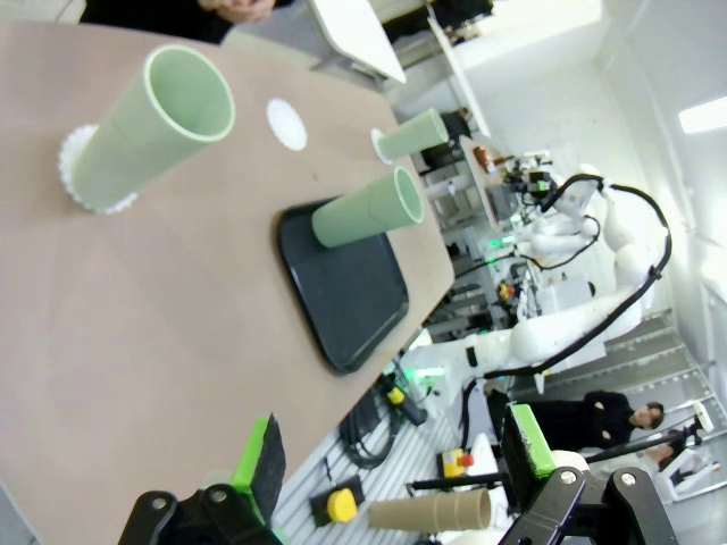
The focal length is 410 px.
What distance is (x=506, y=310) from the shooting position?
7.956 ft

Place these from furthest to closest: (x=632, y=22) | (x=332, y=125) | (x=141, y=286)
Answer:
(x=632, y=22) → (x=332, y=125) → (x=141, y=286)

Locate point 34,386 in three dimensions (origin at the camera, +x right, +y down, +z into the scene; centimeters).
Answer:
(-25.9, 8.5, 24.5)

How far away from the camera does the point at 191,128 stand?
318 mm

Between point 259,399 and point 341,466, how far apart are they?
390 millimetres

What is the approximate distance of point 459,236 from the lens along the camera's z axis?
2.709 m

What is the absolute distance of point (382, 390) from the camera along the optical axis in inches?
37.15

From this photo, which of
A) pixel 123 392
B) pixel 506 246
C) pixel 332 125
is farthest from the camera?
pixel 506 246

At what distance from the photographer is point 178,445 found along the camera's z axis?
346 millimetres

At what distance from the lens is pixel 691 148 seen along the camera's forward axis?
8.883ft

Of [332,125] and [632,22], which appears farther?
[632,22]

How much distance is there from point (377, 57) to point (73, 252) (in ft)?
4.033

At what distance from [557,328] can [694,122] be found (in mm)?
3001

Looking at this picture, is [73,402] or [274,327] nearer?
[73,402]

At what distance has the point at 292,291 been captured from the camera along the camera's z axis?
563 millimetres

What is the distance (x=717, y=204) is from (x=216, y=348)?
3.894m

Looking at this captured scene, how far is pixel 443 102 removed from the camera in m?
3.719

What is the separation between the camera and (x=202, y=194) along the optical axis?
46.6 cm

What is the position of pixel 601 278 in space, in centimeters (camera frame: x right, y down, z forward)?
(271.8, 0.2, 418.4)

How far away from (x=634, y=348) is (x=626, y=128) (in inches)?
102.17

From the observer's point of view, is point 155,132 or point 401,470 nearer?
point 155,132

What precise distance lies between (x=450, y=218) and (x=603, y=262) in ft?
7.803

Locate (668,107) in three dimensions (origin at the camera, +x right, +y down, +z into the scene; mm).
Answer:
(2844, -1594, 2856)
